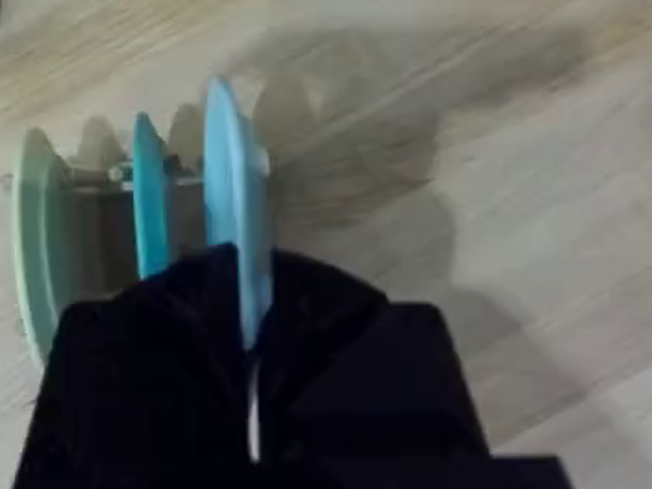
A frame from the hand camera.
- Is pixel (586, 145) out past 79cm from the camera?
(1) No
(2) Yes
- (1) No
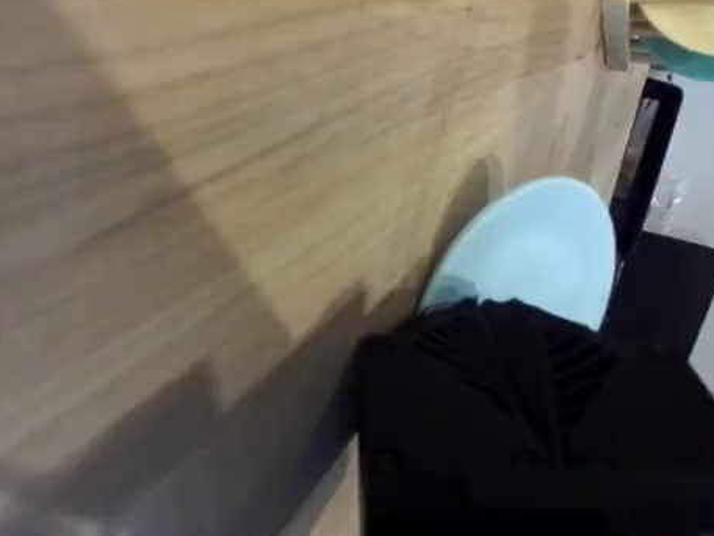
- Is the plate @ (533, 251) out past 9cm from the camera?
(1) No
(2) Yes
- (2) Yes
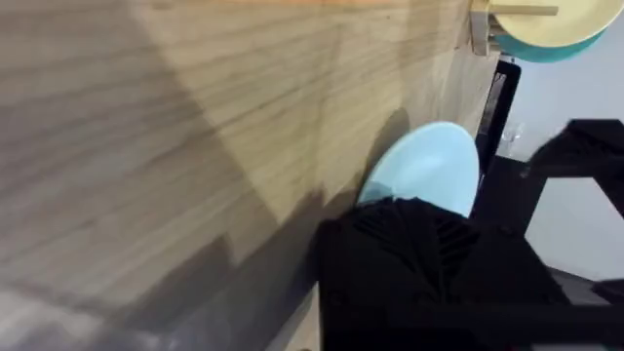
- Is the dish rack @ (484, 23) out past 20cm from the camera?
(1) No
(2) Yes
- (2) Yes
